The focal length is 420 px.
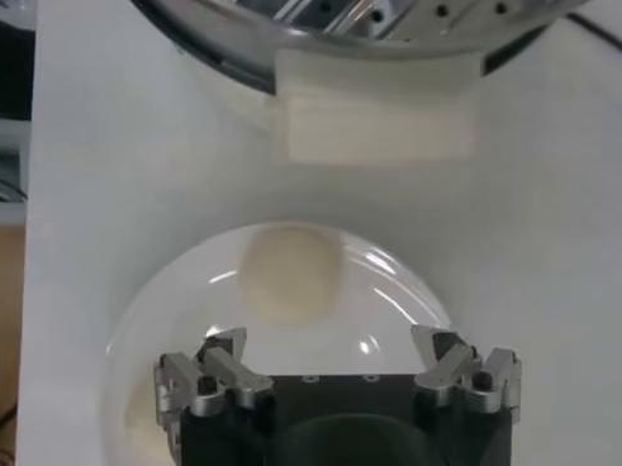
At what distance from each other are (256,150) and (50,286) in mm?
214

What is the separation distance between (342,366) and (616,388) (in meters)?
0.27

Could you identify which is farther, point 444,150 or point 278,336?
point 278,336

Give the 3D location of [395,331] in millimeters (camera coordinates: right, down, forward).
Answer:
(75, 87, 369)

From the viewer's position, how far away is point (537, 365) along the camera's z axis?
388 mm

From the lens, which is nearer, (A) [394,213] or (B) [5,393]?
(A) [394,213]

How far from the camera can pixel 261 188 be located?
0.36 m

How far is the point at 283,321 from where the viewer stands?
364 millimetres

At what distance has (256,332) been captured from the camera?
14.34 inches

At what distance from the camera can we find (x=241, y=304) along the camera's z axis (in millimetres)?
360

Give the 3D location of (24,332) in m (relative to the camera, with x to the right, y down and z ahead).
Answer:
(-0.248, 0.086, 0.357)

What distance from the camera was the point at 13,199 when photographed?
2.753 ft

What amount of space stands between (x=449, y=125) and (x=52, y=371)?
1.231 ft

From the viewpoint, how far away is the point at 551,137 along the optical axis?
380 mm

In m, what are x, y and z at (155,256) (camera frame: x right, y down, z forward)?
(-0.135, 0.020, 0.361)

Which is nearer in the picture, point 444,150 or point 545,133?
point 444,150

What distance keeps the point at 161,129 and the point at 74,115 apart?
0.07 m

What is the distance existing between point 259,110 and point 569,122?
11.11 inches

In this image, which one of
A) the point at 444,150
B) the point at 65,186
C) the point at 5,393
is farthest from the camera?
the point at 5,393

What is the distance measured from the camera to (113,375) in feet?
1.14

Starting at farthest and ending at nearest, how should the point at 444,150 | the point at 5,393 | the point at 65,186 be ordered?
the point at 5,393 > the point at 65,186 > the point at 444,150

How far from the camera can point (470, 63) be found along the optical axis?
0.18m

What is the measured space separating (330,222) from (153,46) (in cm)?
21.3
